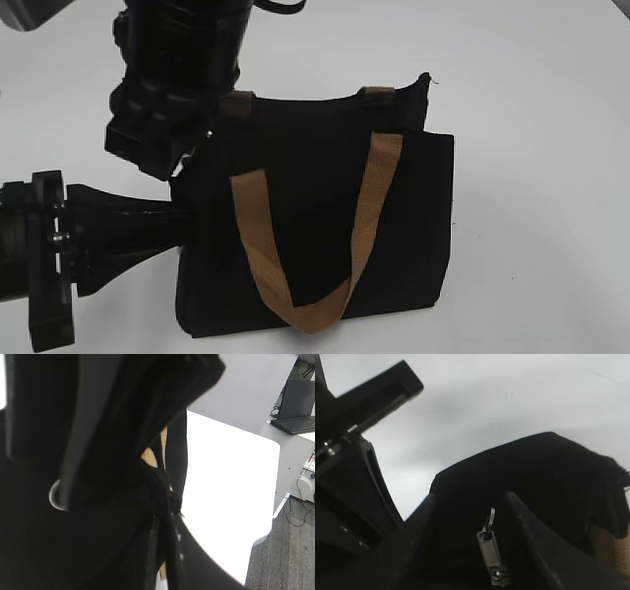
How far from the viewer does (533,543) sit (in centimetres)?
7.6

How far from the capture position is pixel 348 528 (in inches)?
4.94

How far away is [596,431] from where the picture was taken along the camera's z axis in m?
0.307

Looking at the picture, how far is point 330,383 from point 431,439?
0.506ft

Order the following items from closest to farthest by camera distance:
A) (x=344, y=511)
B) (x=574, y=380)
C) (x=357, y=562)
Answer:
(x=357, y=562) < (x=344, y=511) < (x=574, y=380)

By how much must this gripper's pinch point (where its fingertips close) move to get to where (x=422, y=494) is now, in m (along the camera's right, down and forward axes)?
(-0.067, 0.017, 0.203)

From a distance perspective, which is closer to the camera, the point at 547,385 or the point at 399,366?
the point at 399,366

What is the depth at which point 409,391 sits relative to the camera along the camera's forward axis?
13.0 cm

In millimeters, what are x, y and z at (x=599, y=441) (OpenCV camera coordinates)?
(159, -27, 307)

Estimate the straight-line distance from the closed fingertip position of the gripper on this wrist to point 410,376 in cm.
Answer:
7.9

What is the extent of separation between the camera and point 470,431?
0.317 m

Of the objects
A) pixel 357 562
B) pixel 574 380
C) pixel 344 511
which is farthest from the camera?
pixel 574 380

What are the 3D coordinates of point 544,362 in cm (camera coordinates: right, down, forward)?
(9.0, -12.7, 30.8)

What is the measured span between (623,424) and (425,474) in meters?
0.260

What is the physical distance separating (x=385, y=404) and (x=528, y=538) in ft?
0.327

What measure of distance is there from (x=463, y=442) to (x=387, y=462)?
0.348 feet

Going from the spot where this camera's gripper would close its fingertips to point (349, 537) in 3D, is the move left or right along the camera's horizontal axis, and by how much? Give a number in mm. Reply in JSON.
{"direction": "left", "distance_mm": 63}

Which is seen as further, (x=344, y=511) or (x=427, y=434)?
(x=427, y=434)

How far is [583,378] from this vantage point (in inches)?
12.04

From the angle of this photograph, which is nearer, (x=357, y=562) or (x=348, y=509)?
(x=357, y=562)

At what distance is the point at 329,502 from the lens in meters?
0.120

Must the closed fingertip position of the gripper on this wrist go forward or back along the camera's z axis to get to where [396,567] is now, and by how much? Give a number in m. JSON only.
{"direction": "back", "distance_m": 0.058}

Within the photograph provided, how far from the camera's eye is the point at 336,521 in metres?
0.123

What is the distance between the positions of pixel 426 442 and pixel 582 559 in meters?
0.275

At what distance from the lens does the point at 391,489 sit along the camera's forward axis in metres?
0.327

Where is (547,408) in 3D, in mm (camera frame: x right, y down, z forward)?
(95, -69, 310)
